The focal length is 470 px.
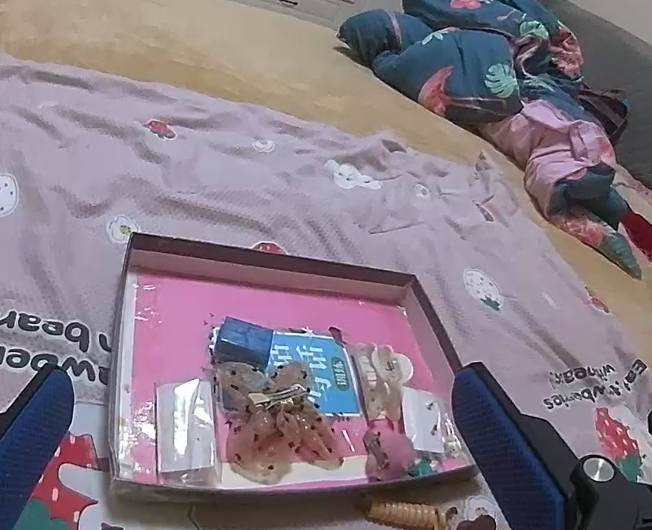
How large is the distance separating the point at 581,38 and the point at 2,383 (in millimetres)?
2360

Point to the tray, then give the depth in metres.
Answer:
(269, 270), 0.445 metres

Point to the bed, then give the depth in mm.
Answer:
[184,63], 841 mm

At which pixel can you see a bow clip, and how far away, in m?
(275, 428), 0.311 m

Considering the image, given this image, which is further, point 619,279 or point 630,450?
point 619,279

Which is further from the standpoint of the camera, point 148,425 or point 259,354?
point 259,354

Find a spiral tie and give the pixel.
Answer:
(403,515)

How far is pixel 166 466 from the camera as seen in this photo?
10.58 inches

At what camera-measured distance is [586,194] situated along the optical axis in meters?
0.95

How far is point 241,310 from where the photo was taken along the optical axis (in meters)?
0.41

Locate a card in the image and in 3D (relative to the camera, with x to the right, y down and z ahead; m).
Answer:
(321, 378), at (-0.003, 0.097, 0.393)

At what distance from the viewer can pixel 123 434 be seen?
0.921ft

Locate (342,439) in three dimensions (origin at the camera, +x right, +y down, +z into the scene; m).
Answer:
(0.016, 0.139, 0.356)

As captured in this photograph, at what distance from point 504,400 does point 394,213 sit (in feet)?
1.86

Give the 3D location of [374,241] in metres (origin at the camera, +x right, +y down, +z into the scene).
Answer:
(0.060, -0.029, 0.576)

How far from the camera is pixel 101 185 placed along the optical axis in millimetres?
441

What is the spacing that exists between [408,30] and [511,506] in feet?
4.78

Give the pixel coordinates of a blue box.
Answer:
(245, 343)

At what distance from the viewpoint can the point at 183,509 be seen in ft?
0.86

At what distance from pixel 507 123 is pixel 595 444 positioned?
3.104ft

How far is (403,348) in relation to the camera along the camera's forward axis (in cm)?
46.7

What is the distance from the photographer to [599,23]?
1736 millimetres

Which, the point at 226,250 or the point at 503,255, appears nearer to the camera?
the point at 226,250
